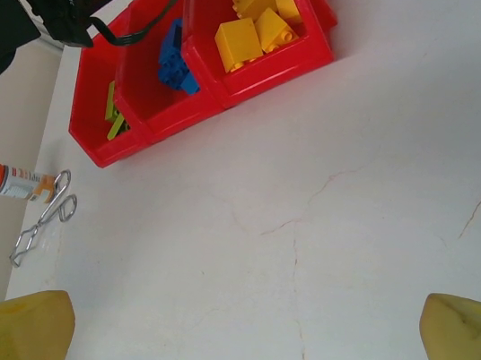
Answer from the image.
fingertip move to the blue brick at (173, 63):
Left by 0.083 meters, then up by 0.015 meters, then forward by 0.350 meters
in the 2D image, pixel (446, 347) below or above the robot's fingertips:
Below
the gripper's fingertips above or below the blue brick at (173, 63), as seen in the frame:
Below
